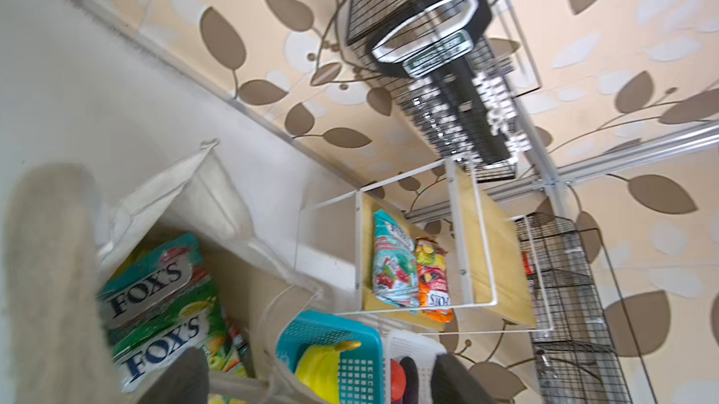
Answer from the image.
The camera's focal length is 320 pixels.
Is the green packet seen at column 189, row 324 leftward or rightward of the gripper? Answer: Left.
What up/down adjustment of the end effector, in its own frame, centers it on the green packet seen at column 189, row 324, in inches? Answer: 7.5 in down.
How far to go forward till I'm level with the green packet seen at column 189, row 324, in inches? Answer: 7.5 in.
